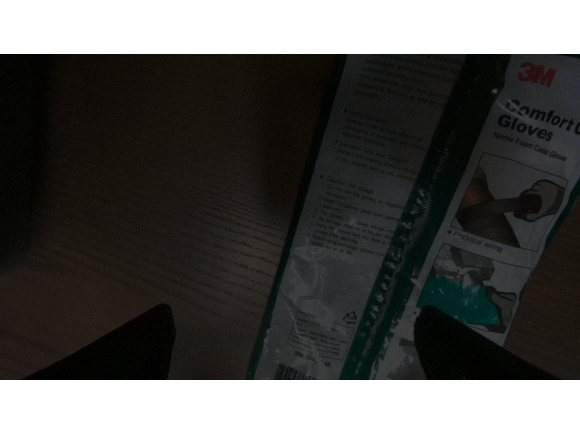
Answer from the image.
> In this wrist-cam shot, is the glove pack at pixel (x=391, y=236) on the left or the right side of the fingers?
I'm going with right.
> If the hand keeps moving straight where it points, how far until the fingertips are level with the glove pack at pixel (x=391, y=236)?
Estimated 6.2 cm.
